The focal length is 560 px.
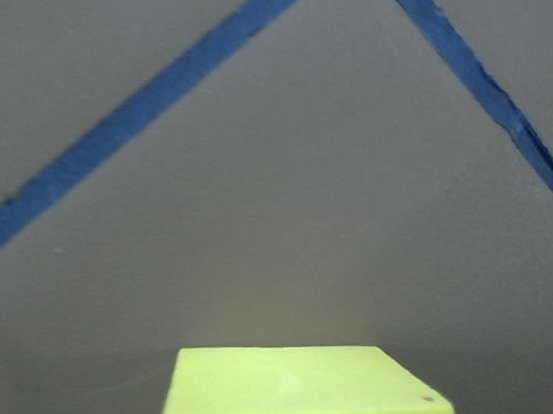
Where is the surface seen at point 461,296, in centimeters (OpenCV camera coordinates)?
(5.9, 2.9, 17.4)

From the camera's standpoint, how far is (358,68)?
17.3 centimetres

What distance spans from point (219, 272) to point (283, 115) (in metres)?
0.051

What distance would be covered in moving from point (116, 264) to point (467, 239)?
0.108 m

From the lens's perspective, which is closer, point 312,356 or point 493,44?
point 312,356

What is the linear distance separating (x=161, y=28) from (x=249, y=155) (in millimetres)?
44

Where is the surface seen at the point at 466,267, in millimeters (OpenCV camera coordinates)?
(61, 19, 175)

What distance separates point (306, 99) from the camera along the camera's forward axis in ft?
0.559

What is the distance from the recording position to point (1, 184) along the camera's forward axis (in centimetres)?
15.9

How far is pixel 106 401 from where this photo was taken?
16.0 centimetres

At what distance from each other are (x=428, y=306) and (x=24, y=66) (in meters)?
0.138

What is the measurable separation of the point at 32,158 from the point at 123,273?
41mm

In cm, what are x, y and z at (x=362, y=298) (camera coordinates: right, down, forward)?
(2.7, 2.9, 17.0)

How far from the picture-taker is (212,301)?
0.540 ft

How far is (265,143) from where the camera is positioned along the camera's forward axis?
0.552 ft

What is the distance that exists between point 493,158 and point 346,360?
0.266ft

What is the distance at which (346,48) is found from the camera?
0.566 ft

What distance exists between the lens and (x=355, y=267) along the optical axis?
170 millimetres

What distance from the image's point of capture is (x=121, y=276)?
162 millimetres
